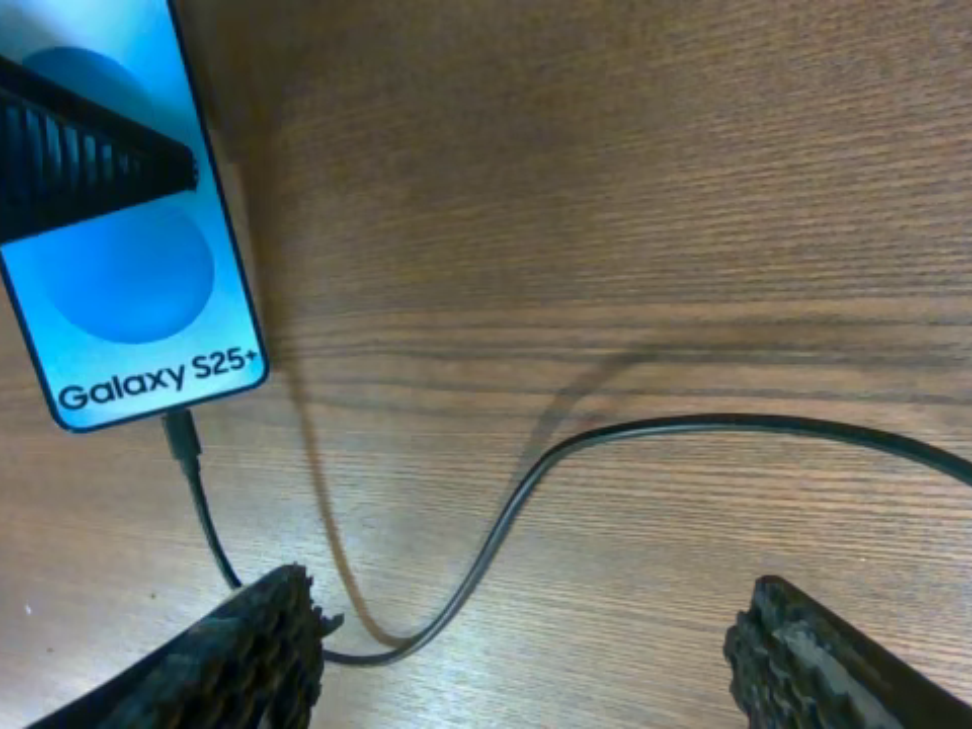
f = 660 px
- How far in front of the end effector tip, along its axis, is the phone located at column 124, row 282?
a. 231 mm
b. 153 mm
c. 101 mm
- b.
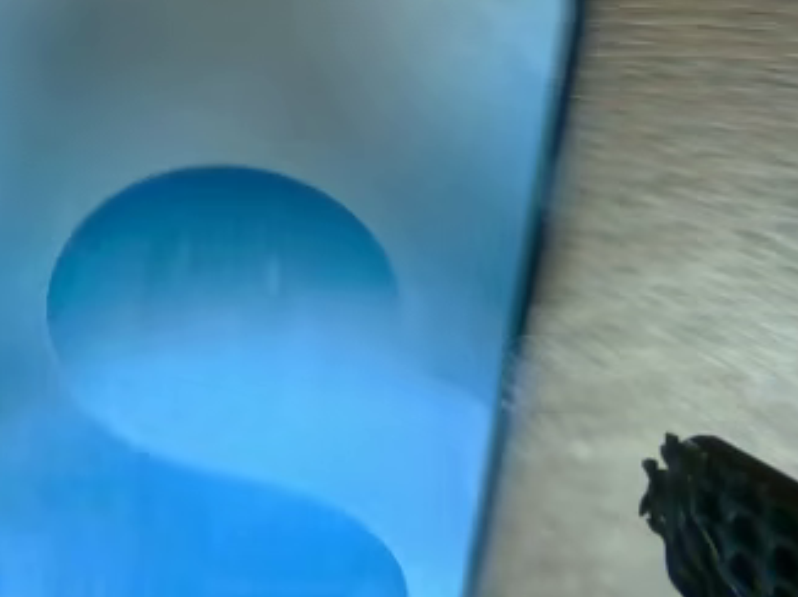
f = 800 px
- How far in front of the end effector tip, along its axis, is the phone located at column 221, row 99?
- 14 mm.
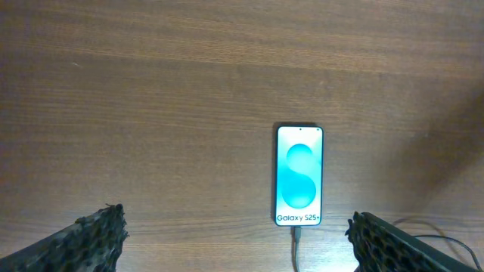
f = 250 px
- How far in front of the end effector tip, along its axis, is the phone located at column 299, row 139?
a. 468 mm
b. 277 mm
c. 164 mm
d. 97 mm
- b.
